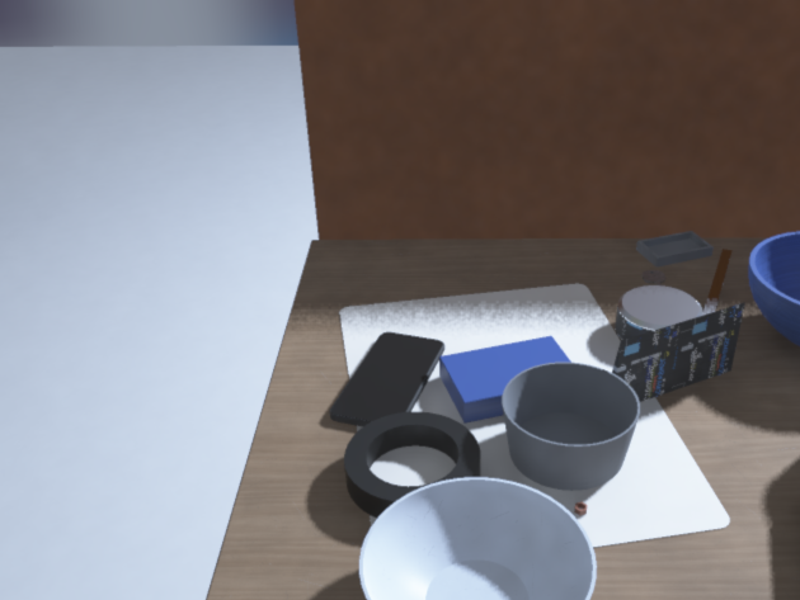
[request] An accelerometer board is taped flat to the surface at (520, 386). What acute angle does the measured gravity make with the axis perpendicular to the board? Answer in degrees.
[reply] around 83 degrees
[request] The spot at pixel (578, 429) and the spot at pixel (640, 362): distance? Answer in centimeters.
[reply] around 8 cm
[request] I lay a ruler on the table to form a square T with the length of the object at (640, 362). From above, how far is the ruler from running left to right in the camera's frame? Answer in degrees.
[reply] around 68 degrees
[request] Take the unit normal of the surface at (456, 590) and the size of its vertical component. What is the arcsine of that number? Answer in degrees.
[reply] around 90 degrees
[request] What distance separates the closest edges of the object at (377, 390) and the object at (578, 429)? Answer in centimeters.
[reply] around 9 cm
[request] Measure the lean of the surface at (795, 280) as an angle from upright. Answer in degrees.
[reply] around 40 degrees
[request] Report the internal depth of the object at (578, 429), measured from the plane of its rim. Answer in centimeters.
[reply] around 5 cm
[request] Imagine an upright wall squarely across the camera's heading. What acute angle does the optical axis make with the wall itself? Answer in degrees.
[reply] around 59 degrees
